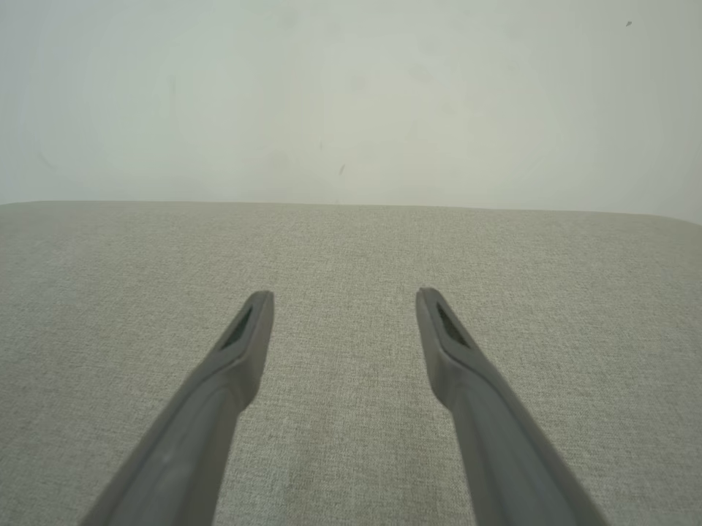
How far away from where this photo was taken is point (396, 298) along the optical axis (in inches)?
10.59

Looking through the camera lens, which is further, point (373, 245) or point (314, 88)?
point (314, 88)

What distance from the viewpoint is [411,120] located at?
559 millimetres

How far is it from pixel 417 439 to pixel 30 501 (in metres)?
0.198

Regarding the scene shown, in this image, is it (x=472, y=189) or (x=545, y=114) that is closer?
(x=545, y=114)

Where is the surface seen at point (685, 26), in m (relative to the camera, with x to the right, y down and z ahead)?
(0.425, -0.302, 0.440)

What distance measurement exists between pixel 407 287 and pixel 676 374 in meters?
0.180

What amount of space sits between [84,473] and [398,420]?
6.53 inches

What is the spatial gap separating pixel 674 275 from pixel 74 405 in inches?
18.22

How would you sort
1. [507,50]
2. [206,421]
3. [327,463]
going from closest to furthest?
[206,421], [327,463], [507,50]

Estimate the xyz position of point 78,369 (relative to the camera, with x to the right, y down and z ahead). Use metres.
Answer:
(-0.177, 0.069, 0.225)

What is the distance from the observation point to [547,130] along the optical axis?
20.79 inches

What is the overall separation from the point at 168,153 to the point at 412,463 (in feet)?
2.202

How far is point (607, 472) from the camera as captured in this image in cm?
15.9

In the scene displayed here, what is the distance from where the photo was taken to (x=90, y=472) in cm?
17.3

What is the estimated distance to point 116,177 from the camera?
0.696 m

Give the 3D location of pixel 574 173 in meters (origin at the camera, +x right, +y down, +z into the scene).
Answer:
(0.344, -0.138, 0.547)

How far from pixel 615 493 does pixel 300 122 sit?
1.924 ft

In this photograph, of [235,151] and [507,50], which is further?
[235,151]

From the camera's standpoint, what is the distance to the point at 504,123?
1.757 ft

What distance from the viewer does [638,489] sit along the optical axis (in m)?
0.152

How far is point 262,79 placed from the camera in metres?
0.570

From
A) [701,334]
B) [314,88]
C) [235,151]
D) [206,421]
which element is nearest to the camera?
[206,421]
